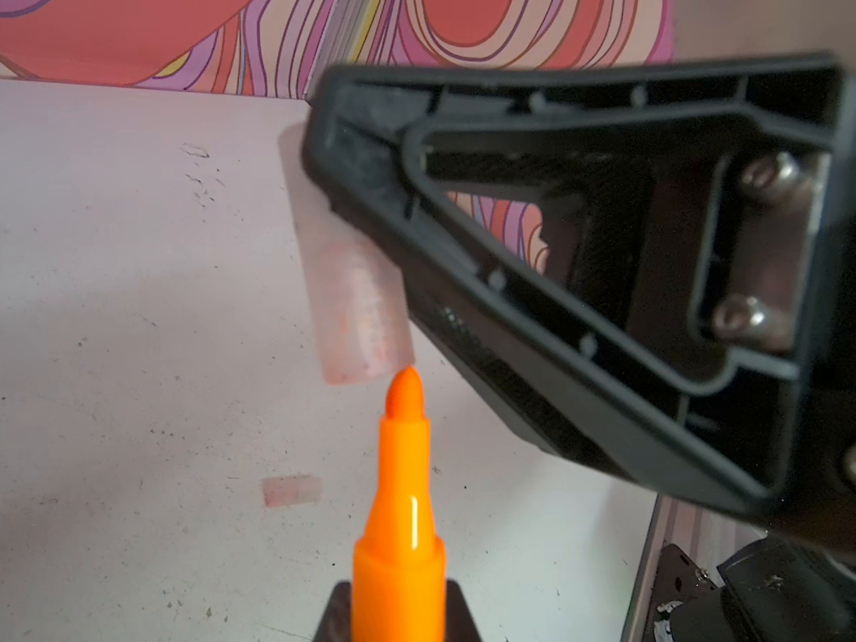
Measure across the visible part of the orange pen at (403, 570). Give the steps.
Actual size ≈ 1.4 cm
Edges: (353, 570), (445, 570)
Size in pixels = 445 - 353 = 92 px
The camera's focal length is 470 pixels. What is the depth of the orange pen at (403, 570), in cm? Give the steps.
Depth = focal length · actual size / size in pixels = 470 · 1.4 / 92 = 7.2 cm
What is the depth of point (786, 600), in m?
0.293
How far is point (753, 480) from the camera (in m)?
0.065
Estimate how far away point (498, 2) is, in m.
0.615
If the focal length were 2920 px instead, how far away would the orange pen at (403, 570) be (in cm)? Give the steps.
Depth = focal length · actual size / size in pixels = 2920 · 1.4 / 92 = 44.4 cm
